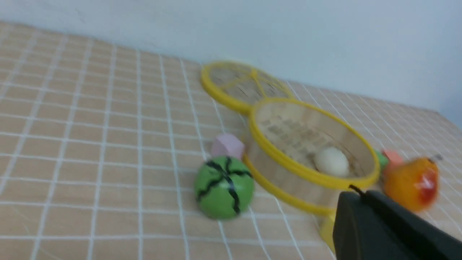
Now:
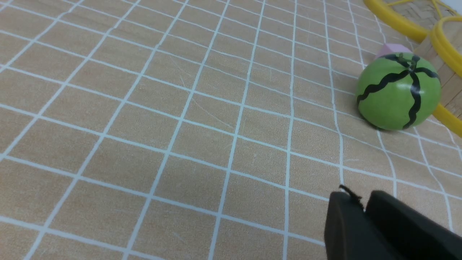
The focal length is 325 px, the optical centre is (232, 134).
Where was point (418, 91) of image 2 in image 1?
[234, 189]
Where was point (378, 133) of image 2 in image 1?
[220, 223]
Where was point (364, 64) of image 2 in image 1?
[205, 153]
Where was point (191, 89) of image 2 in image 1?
[35, 238]
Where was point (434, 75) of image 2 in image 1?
[243, 172]
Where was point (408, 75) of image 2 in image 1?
[224, 178]
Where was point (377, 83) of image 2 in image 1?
[204, 188]
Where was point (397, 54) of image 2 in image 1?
[215, 161]
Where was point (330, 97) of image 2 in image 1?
[176, 199]
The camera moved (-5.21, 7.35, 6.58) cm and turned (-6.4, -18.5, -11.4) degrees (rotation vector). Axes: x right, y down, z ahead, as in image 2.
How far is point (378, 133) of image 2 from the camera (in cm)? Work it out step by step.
In image 1: (220, 223)
Lens distortion: small
Corrected for the turn = (220, 223) rotated by (6.4, 18.5, 11.4) degrees = (312, 194)
Shift in x = 312 − 378 = -66 px
Pixels from centre = 312 − 232 = 80 px
Depth = (focal length × move right − pixels from centre × move ahead) ÷ shift = (325 × (-5.21) − 80 × 6.58) ÷ (-66) = (-1693.25 − 526.4) ÷ (-66) = -2219.65 ÷ (-66) = 33.6 cm
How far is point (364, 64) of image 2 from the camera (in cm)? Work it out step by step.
In image 1: (205, 153)
Lens distortion: small
Corrected for the turn = (205, 153) rotated by (6.4, 18.5, 11.4) degrees = (311, 121)
Shift in y = 121 − 64 = 57 px
Pixels from centre = 121 − 134 = -13 px
Depth = (focal length × move down − pixels from centre × move ahead) ÷ shift = (325 × 7.35 − (-13) × 6.58) ÷ 57 = (2388.75 − (-85.54)) ÷ 57 = 2474.29 ÷ 57 = 43.4 cm
